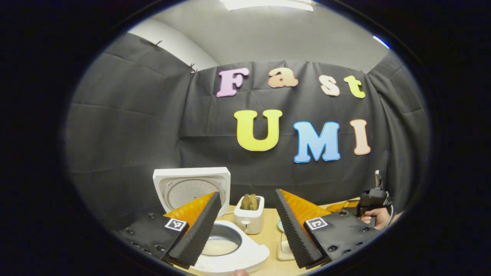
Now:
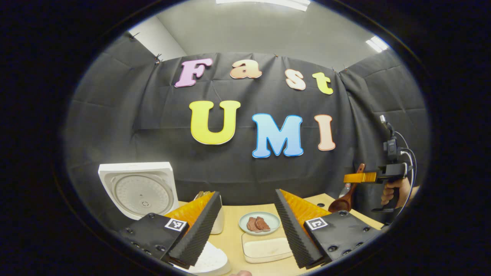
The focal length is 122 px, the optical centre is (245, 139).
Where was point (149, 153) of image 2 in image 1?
[193, 159]
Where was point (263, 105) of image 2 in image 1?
[302, 113]
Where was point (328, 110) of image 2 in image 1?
[362, 115]
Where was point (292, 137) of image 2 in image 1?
[330, 143]
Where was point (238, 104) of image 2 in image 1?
[280, 113]
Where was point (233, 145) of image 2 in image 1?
[276, 151]
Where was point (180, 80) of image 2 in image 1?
[221, 90]
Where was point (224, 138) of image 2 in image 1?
[269, 145]
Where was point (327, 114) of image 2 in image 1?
[362, 118]
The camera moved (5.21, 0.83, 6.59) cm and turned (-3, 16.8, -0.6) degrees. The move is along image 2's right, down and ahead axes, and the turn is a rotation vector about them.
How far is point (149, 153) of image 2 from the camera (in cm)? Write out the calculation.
Same point in image 1: (193, 159)
Lens distortion: too large to triangulate
Estimated depth ~ 73.7 cm
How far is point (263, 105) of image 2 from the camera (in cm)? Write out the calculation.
Same point in image 1: (302, 113)
Lens distortion: too large to triangulate
Estimated depth ~ 84.9 cm
